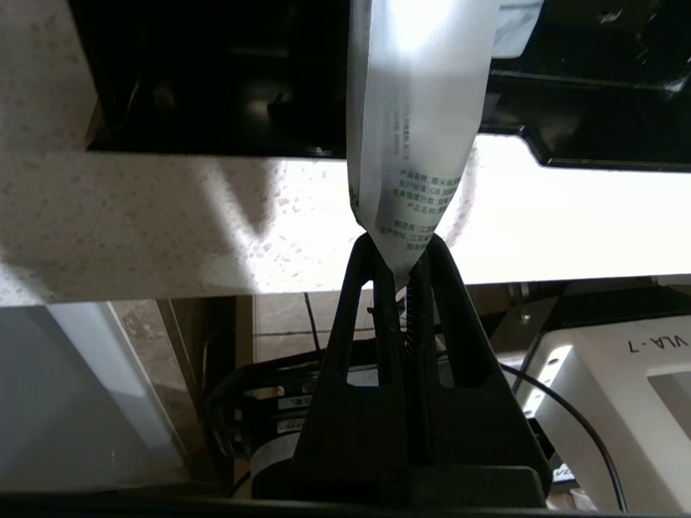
In camera coordinates, the surface at (389, 129) has a depth of 9 cm.
In camera coordinates, the surface at (39, 246) has a depth of 21 cm.
In camera coordinates, the white printed sachet located at (417, 108) has a depth of 8 cm.
In camera coordinates, the surface at (647, 326) has a depth of 44 cm.
In camera coordinates, the surface at (661, 414) has a depth of 37 cm.
In camera coordinates, the surface at (157, 479) has a depth of 125 cm.
